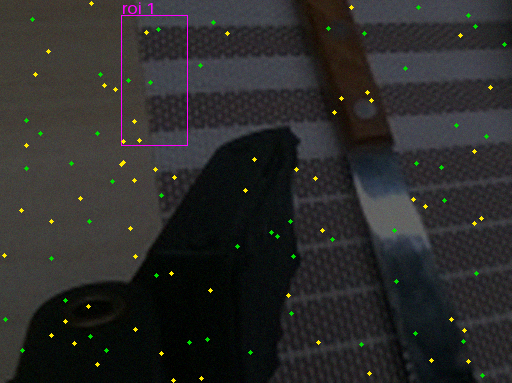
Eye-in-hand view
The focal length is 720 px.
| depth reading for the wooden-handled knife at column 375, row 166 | 18.6 cm |
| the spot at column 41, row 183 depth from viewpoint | 17.9 cm |
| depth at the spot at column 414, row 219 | 18.1 cm |
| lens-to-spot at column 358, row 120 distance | 18.8 cm |
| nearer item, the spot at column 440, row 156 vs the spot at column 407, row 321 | The spot at column 407, row 321 |
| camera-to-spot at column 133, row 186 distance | 18.1 cm |
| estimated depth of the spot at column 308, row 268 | 17.5 cm |
